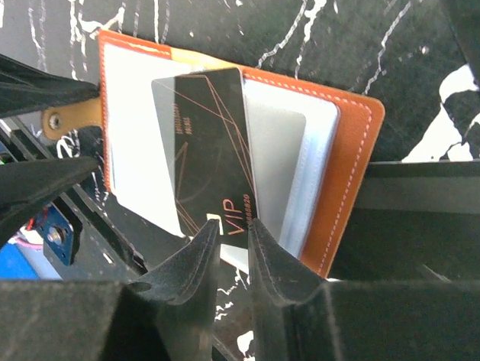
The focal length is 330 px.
Reading the image from its right edge, does the wallet come later than the credit card at (199, 97)? Answer: no
Suppose the image is cut down the middle and the two halves trade places. Would the wallet then sit in the right-hand half? Answer: no
